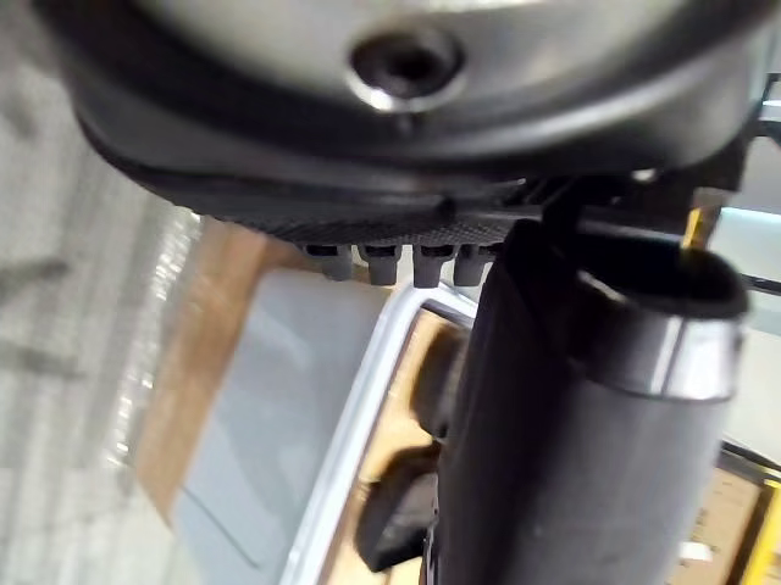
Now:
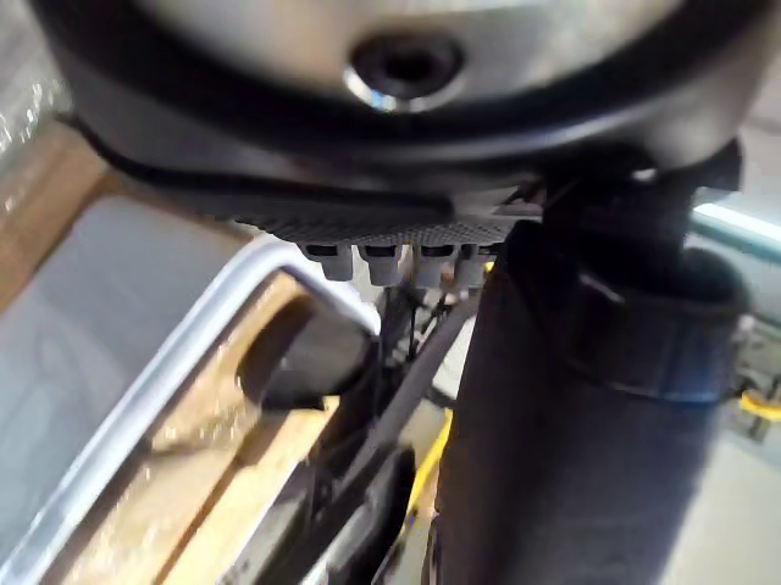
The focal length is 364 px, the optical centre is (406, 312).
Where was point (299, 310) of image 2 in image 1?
[447, 342]
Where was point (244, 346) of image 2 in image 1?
[410, 384]
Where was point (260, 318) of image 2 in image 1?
[417, 356]
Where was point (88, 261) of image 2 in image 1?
[276, 329]
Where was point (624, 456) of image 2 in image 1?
on the gripper
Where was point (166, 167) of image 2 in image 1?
on the gripper
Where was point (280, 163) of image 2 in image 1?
on the gripper
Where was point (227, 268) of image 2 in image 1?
[386, 320]
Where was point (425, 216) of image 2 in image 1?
on the gripper
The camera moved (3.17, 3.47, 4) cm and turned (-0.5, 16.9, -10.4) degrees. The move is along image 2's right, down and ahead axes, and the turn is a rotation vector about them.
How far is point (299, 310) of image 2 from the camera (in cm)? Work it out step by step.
In image 1: (447, 342)
Lens distortion: small
Corrected for the turn = (447, 342) rotated by (0.5, -16.9, 10.4) degrees = (333, 336)
Disparity in x = 333 - 299 = 34 px
Pixels from centre = 333 - 406 = -73 px
Depth = (focal length * move right - pixels from centre * move ahead) / disparity = (364 * 3.17 - (-73) * 4) / 34 = (1153.88 - (-292)) / 34 = 1445.88 / 34 = 42.5 cm
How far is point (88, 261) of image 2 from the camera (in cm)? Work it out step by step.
In image 1: (276, 329)
Lens distortion: small
Corrected for the turn = (276, 329) rotated by (0.5, -16.9, 10.4) degrees = (136, 290)
Disparity in x = 136 - 88 = 48 px
Pixels from centre = 136 - 406 = -270 px
Depth = (focal length * move right - pixels from centre * move ahead) / disparity = (364 * 3.17 - (-270) * 4) / 48 = (1153.88 - (-1080)) / 48 = 2233.88 / 48 = 46.5 cm
